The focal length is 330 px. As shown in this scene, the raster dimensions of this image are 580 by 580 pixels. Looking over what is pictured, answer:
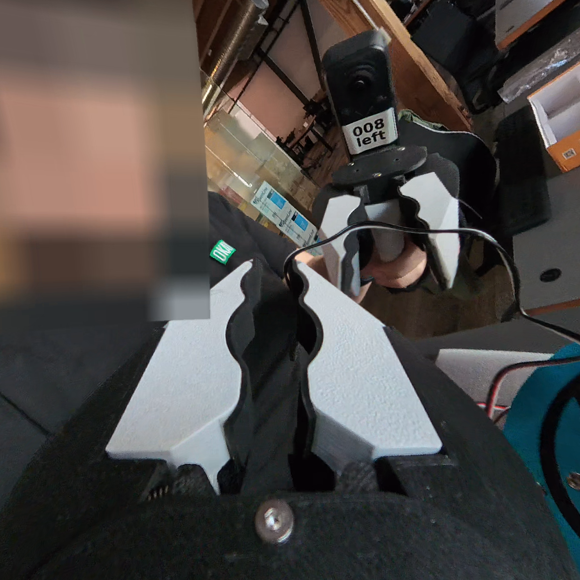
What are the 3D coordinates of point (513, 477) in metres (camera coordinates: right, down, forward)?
(0.040, 0.034, 0.061)

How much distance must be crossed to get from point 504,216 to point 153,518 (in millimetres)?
1010

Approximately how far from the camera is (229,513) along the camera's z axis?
0.166ft

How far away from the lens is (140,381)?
0.08 m

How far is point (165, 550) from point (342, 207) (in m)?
0.22

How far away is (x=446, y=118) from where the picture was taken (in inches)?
114.90

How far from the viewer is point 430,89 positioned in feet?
9.11

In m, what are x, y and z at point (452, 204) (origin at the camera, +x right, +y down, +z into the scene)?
(0.094, -0.050, 0.194)

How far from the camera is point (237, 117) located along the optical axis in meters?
3.51

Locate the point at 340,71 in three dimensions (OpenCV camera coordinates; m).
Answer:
(0.034, -0.149, 0.226)

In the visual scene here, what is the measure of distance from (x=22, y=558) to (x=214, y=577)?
1.19 inches

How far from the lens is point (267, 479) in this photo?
11.88 inches

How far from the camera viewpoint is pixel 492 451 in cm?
6.5

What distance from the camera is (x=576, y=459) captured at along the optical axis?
0.13m

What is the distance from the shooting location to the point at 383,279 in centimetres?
28.8

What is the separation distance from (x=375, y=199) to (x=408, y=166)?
0.104 ft
